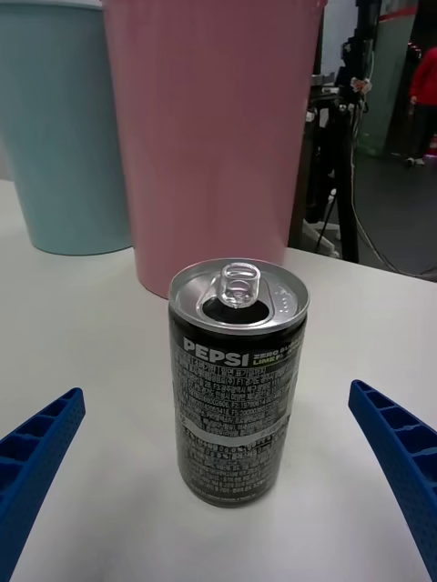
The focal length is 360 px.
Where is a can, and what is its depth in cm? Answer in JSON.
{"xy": [237, 382], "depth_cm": 12.2}
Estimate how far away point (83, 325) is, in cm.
28.3
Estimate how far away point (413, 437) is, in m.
0.115
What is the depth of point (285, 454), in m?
0.188
